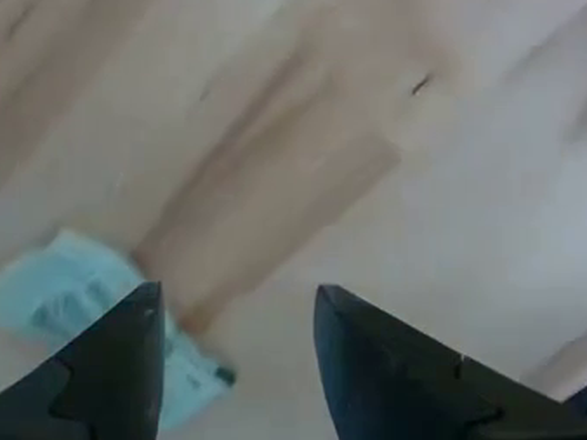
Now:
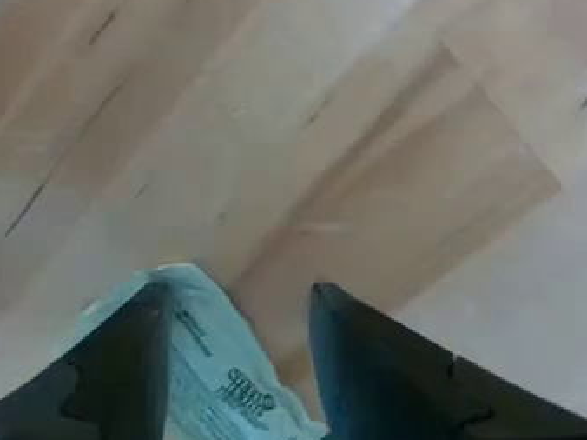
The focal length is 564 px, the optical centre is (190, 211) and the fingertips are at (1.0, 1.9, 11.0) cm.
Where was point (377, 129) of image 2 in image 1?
[256, 109]
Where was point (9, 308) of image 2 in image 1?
out of view
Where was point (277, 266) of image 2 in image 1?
[173, 232]
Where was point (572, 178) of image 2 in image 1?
[410, 154]
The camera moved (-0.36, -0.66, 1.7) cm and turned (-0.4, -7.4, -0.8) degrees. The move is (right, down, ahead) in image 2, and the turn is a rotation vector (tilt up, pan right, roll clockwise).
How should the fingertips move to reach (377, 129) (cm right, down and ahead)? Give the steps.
Same point in image 1: (256, 109)
Lens distortion: small
With the camera's turn undone = (256, 109) rotated by (0.4, 7.4, 0.8) degrees = (333, 104)
Shift in x = 333 - 377 = -44 px
Pixels from centre = 333 - 190 = 143 px
Depth = (focal length * move right - pixels from centre * move ahead) / shift = (564 * (-0.36) - 143 * 1.7) / (-44) = (-203.04 - 243.1) / (-44) = -446.14 / (-44) = 10.1 cm
Right of the camera = (x - centre x) * depth / focal length = (377 - 190) * 10.1 / 564 = 3.3 cm
Down from the camera = (y - centre y) * depth / focal length = (129 - 211) * 10.1 / 564 = -1.5 cm
From the fingertips = (right, down, depth) - fingertips = (3.3, -1.5, 10.1) - (1.0, 1.9, 11.0) = (2.3, -3.4, -0.9) cm
Between the fingers? no
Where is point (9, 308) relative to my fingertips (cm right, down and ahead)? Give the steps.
Same point in image 1: out of view, so can't triangulate
Estimated depth ~ 11.0 cm
Right of the camera = (x - centre x) * depth / focal length = (9 - 190) * 11.0 / 564 = -3.5 cm
Down from the camera = (y - centre y) * depth / focal length = (308 - 211) * 11.0 / 564 = 1.9 cm
From the fingertips = (right, down, depth) - fingertips = (-3.5, 1.9, 11.0) - (1.0, 1.9, 11.0) = (-4.5, 0.0, 0.0) cm
Between the fingers? maybe
